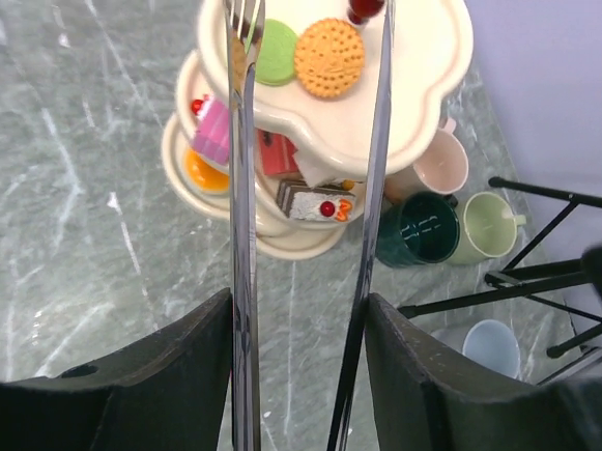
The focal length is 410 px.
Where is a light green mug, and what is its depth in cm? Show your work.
Position in the image: (488, 222)
Edge pixels: (482, 261), (495, 194)
Span in the image = sqrt((495 - 482)**2 + (261 - 194)**2) = 68 px
Real span ~ 9.3 cm
Depth = focal length * real span / span in the image = 410 * 9.3 / 68 = 56.1 cm
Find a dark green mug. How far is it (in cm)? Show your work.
Position in the image: (419, 228)
Edge pixels: (411, 195), (420, 263)
Span in the image = sqrt((420 - 411)**2 + (263 - 195)**2) = 69 px
Real span ~ 8.6 cm
Depth = focal length * real span / span in the image = 410 * 8.6 / 69 = 51.1 cm
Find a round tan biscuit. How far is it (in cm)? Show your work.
Position in the image: (330, 56)
Edge pixels: (294, 58), (364, 58)
Span in the image = 364 - 294 = 70 px
Real span ~ 4.6 cm
Depth = focal length * real span / span in the image = 410 * 4.6 / 70 = 26.9 cm
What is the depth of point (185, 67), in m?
0.357
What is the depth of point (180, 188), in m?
0.460
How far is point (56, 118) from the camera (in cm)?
44.0
